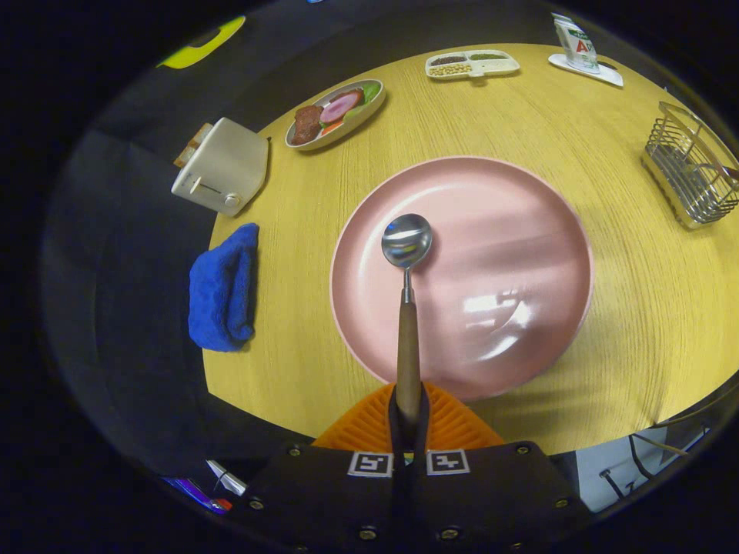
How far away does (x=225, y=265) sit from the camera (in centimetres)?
28.7

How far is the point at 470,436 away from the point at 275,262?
310 millimetres

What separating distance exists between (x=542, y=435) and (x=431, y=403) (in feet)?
0.368

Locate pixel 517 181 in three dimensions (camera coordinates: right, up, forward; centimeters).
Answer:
(11.1, 8.8, 15.8)

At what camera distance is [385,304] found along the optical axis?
0.211m

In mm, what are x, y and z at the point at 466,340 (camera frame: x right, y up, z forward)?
(69, -53, 169)

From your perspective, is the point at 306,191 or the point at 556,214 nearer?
the point at 556,214

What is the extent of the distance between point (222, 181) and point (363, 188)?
0.840ft

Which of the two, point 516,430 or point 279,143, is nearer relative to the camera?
point 516,430

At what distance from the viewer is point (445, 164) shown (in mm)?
188

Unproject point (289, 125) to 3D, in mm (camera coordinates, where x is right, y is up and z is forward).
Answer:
(-216, 424, 490)

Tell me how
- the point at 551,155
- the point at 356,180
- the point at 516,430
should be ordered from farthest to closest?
the point at 356,180 → the point at 551,155 → the point at 516,430

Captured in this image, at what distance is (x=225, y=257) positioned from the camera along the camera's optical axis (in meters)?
0.289

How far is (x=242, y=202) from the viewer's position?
396mm

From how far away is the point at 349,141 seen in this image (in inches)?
12.57

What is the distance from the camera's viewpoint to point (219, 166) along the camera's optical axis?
0.316 m

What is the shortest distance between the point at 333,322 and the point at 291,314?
6.6 cm

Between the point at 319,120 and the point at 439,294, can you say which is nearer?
the point at 439,294

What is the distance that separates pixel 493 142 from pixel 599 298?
0.199m

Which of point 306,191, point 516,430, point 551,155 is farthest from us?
point 306,191

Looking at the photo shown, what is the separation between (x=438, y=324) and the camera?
0.184 meters

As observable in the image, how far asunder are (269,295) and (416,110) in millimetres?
350

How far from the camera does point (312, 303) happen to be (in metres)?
0.265
